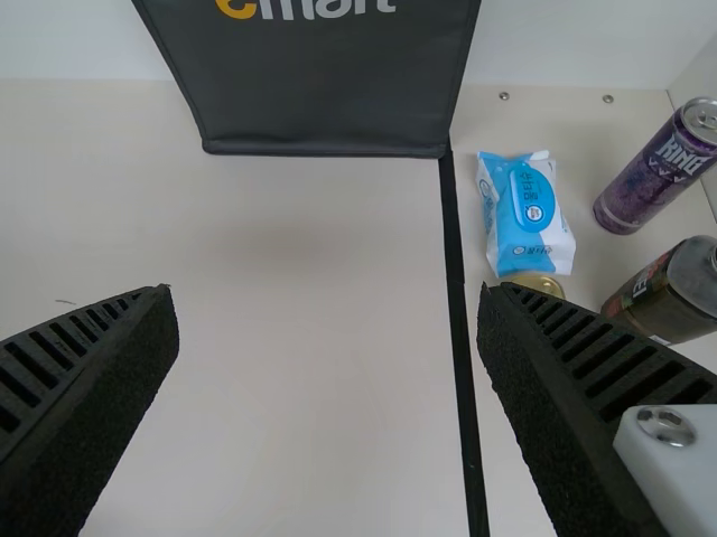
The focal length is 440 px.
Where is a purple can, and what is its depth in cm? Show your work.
Position in the image: (680, 151)
Opposite edges: (643, 148), (686, 188)
Size in pixels = √((686 - 643)² + (188 - 148)²) = 59 px
Real size ≈ 5.3 cm
Distance from the camera = focal length × real size / size in pixels = 440 × 5.3 / 59 = 39.5 cm
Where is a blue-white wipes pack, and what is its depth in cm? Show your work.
Position in the image: (531, 239)
Opposite edges: (484, 219), (559, 209)
Size in pixels = √((559 - 484)² + (219 - 209)²) = 76 px
Real size ≈ 7.5 cm
Distance from the camera = focal length × real size / size in pixels = 440 × 7.5 / 76 = 43.4 cm
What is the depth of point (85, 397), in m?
0.073
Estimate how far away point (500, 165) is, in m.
0.481
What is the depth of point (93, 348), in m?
0.084
